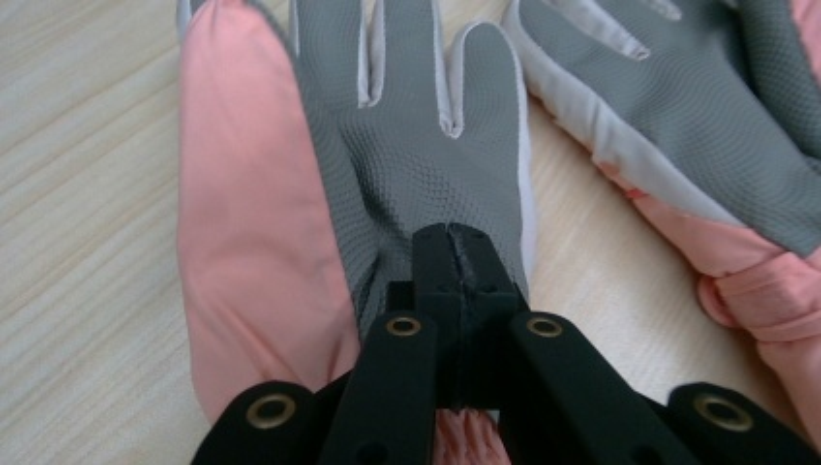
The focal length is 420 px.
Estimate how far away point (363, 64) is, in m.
0.155
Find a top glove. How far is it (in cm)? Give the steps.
Position in the image: (349, 148)
Edge pixels: (181, 210), (531, 210)
Size in pixels = 531 - 181 = 350 px
Actual size ≈ 10.5 cm
Distance = focal length * actual size / size in pixels = 420 * 10.5 / 350 = 12.6 cm
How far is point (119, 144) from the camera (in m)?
0.152
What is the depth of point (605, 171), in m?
0.150
